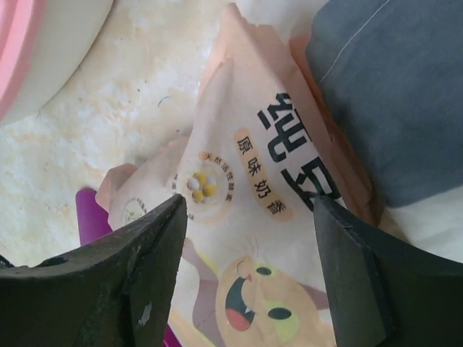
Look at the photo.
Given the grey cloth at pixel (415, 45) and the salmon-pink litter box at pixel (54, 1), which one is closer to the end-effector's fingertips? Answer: The grey cloth.
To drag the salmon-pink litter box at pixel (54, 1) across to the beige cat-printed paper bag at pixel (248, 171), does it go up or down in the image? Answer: Down.
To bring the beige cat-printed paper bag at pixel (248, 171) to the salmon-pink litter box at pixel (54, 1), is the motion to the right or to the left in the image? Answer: Left.
